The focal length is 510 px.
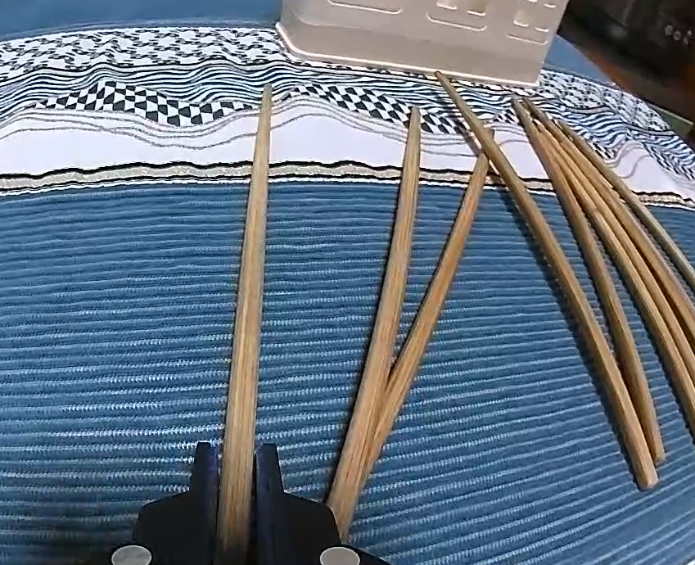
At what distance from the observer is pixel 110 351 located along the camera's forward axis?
0.13 meters

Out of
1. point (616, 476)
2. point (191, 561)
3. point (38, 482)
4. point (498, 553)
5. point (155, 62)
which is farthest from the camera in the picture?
point (155, 62)

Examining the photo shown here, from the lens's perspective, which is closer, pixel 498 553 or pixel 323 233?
pixel 498 553

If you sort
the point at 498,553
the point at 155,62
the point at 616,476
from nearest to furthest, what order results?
the point at 498,553 < the point at 616,476 < the point at 155,62

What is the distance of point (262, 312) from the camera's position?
6.01 inches

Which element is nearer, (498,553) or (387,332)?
(498,553)

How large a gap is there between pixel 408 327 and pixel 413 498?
56 mm

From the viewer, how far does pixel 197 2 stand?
332mm

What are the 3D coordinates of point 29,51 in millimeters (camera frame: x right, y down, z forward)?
(-181, -147, 237)

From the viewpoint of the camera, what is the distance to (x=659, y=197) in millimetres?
290

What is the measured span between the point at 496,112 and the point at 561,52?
0.27 metres

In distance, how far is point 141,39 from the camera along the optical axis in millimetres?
265

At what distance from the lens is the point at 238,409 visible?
0.13 meters

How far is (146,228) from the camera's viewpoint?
0.16 metres

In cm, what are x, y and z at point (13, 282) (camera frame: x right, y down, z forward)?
(-10.5, -0.2, 13.6)

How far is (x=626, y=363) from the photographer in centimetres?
17.6

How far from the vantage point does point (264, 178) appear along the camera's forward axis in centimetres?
19.2

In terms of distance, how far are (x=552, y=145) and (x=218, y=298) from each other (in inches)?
8.73

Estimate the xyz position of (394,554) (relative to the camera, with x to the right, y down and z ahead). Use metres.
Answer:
(0.015, 0.068, 0.115)

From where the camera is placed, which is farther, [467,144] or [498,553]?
[467,144]

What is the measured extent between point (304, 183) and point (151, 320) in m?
0.09

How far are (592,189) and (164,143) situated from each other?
215 millimetres

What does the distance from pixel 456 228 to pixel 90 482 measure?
0.16 metres
